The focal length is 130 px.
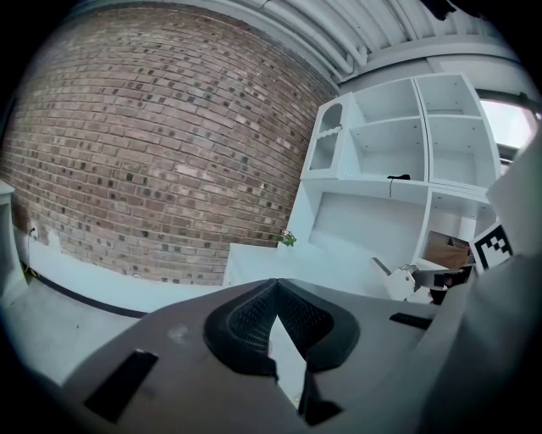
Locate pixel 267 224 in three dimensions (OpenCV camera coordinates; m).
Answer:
(-0.050, 0.053, 0.937)

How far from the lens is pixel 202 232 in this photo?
0.718 meters

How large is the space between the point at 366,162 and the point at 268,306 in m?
0.957

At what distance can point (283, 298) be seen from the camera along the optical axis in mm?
93

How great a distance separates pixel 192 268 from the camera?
723 millimetres

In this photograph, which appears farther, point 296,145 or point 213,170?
point 296,145

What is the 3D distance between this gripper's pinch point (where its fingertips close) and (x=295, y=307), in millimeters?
33

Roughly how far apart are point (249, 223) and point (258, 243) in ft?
0.591

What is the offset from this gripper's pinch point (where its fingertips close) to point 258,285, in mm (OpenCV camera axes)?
(-20, 1, -15)

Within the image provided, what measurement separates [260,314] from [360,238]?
32.80 inches

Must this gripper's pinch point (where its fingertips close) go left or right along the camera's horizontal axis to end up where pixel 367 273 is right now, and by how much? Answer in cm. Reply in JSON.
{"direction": "right", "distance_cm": 54.4}

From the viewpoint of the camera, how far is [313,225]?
3.379ft

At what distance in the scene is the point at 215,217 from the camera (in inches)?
29.15

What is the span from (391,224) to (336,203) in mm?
402

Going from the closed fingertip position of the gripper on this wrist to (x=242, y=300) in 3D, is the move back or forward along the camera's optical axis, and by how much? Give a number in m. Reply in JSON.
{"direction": "back", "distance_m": 0.039}

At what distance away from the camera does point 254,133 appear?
0.735 meters

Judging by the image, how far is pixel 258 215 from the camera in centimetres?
88.6

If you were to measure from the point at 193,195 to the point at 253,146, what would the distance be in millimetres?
476

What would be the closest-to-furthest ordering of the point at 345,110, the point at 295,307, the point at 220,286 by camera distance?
the point at 295,307
the point at 345,110
the point at 220,286

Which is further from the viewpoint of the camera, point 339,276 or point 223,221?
point 223,221

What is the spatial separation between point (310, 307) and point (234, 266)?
587 millimetres

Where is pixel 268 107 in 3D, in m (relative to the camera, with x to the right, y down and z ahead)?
(-0.035, -0.766, 0.730)

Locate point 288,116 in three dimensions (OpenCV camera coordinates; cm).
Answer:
(10.9, -76.1, 81.9)

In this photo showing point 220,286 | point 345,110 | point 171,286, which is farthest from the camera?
point 220,286

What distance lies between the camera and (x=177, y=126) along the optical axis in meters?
0.509

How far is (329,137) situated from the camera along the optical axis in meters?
0.674

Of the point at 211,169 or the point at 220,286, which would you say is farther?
the point at 220,286
